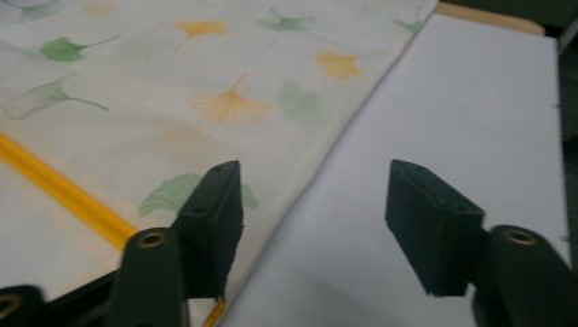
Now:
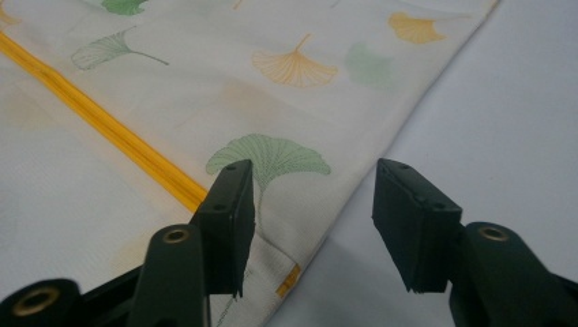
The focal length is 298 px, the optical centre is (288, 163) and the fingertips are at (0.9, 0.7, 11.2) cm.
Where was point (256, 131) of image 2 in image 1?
[189, 171]
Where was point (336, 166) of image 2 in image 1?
[263, 199]
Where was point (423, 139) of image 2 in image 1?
[346, 167]
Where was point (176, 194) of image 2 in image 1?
[110, 237]
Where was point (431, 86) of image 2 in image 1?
[354, 117]
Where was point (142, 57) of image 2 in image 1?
[80, 104]
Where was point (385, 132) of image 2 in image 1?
[312, 163]
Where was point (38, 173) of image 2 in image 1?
out of view
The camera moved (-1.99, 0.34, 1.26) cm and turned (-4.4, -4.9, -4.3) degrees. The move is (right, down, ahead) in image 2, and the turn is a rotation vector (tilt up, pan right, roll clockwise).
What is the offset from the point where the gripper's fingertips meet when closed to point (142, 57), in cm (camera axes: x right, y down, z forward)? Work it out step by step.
Match in image 1: (80, 104)
Lens distortion: small, but the point shifts too little to triangulate reliably
Estimated depth ≈ 22.3 cm
Right of the camera = (x − centre x) × depth / focal length = (142 − 288) × 22.3 / 298 = -10.9 cm
Down from the camera = (y − centre y) × depth / focal length = (57 − 163) × 22.3 / 298 = -7.9 cm
From the fingertips = (right, down, depth) − fingertips = (-10.9, -7.9, 22.3) − (0.9, 0.7, 11.2) = (-11.8, -8.6, 11.1) cm
Between the fingers? no
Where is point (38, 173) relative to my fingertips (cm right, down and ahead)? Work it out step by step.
Match in image 1: out of view, so can't triangulate
Estimated depth ≈ 16.8 cm
Right of the camera ≈ -14.3 cm
Down from the camera ≈ 0.6 cm
From the fingertips = (right, down, depth) − fingertips = (-14.3, 0.6, 16.8) − (0.9, 0.7, 11.2) = (-15.2, -0.1, 5.6) cm
Between the fingers? no
